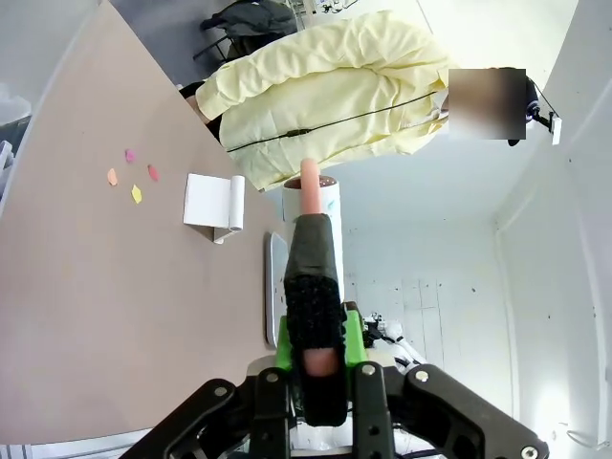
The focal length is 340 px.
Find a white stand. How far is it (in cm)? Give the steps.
Position in the image: (213, 198)
Endpoints: (185, 208), (243, 210)
Span in the image = √((243 - 185)² + (210 - 208)²) = 58 px
Actual span ≈ 11.1 cm
Distance from the camera = focal length · actual span / span in the image = 340 · 11.1 / 58 = 65.1 cm
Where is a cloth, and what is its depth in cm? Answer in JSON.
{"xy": [332, 72], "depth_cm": 83.2}
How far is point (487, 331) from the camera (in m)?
3.637
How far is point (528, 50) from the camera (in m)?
2.592
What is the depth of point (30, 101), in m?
0.271
